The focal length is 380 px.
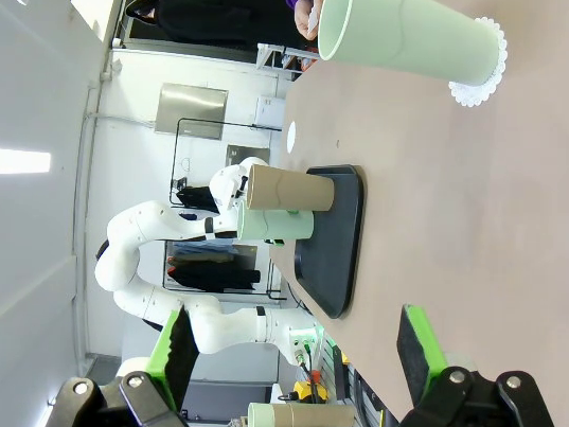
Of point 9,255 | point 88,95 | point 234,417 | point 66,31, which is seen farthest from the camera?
point 234,417

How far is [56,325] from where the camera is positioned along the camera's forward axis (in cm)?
337.1

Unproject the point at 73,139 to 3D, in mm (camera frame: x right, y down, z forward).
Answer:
(-2259, -786, 3648)

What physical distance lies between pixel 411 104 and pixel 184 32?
7.517 ft

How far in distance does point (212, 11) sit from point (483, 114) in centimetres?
228.0

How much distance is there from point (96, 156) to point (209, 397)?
3.507m

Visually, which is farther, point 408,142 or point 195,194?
point 195,194

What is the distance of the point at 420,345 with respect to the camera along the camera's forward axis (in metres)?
0.108

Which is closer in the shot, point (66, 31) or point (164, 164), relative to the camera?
point (66, 31)

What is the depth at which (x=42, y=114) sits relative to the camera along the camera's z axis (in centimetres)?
283.3

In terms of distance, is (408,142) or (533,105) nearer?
(533,105)

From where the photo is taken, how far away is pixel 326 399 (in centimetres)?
103.1

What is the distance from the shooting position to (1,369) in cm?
217.5

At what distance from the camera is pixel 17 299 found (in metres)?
2.552

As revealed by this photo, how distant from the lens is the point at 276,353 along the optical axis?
4.603 m

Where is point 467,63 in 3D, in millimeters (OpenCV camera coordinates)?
(165, -136, 302)

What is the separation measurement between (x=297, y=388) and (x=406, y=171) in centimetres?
83.5

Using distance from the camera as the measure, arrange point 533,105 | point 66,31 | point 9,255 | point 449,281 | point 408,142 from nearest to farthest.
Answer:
1. point 533,105
2. point 449,281
3. point 408,142
4. point 9,255
5. point 66,31

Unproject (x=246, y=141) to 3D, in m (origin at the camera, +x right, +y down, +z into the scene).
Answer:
(-0.458, -0.861, 4.538)

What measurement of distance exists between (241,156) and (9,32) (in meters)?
2.969

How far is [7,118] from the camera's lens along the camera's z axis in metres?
2.258

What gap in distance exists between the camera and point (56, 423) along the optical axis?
0.249 feet

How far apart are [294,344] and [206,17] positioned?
6.655 ft
